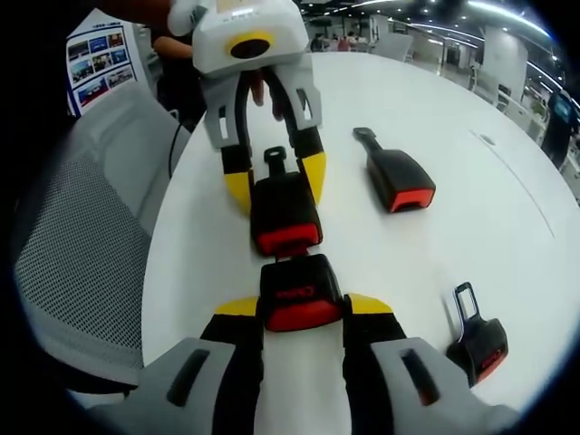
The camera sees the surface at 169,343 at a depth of 4.4 inches.
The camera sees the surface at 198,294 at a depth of 5.5 inches.
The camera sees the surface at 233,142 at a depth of 5.7 inches.
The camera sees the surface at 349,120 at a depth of 11.8 inches.
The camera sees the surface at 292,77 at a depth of 5.0 inches.
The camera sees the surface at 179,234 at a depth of 7.3 inches.
